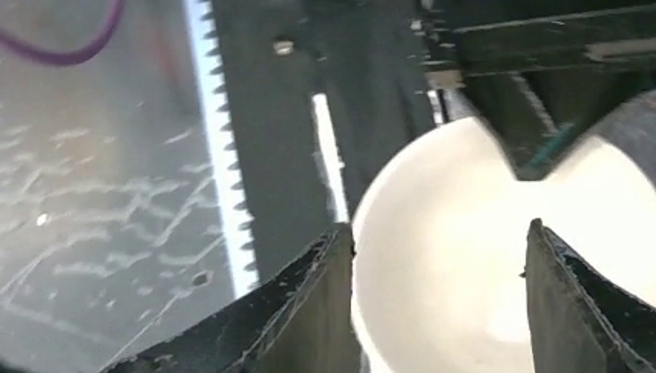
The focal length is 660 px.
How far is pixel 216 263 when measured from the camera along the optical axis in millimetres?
369

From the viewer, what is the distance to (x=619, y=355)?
72 millimetres

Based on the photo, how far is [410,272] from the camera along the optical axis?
26.5 centimetres

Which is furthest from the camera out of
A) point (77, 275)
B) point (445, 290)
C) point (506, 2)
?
point (77, 275)

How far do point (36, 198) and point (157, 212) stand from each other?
72 mm

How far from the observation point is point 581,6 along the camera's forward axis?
164mm

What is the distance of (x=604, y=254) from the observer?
24.7 cm

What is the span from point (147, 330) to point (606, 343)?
0.33m

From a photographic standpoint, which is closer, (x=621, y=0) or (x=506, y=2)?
(x=621, y=0)

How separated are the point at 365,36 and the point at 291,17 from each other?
0.04 metres

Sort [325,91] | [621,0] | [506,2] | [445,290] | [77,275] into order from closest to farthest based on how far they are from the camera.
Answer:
[621,0] → [506,2] → [445,290] → [325,91] → [77,275]

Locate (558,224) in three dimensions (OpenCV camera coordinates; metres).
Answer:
(0.095, 0.016, 0.263)

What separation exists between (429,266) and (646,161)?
138 mm

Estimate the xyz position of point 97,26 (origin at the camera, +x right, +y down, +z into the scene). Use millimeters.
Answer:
(-128, -91, 403)

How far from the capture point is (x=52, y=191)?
15.67 inches

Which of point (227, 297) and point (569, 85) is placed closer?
point (569, 85)

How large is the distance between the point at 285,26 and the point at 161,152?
0.318 feet

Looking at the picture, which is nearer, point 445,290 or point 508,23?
point 508,23

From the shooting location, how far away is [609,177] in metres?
0.24

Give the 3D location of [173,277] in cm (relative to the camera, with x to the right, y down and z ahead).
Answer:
(-7.9, 4.8, 37.5)

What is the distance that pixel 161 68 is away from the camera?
1.278 feet

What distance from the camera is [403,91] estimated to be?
1.163 feet

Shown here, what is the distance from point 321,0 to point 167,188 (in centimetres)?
13.2
